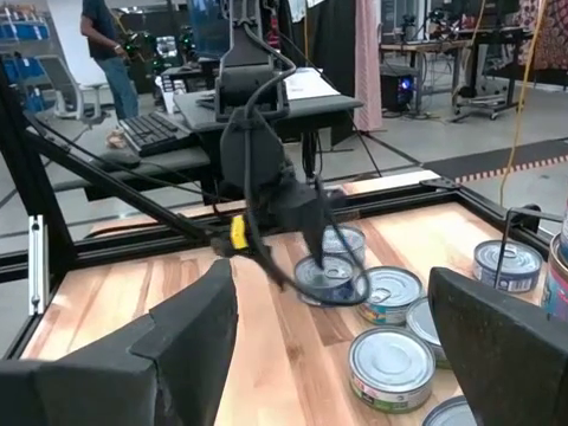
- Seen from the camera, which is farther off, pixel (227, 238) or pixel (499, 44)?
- pixel (499, 44)
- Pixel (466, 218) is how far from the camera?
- 27.3 in
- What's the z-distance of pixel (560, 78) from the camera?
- 195.1 in
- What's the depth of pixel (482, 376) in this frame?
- 3.1 in
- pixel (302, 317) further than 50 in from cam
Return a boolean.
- false
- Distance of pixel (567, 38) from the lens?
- 184.4 in
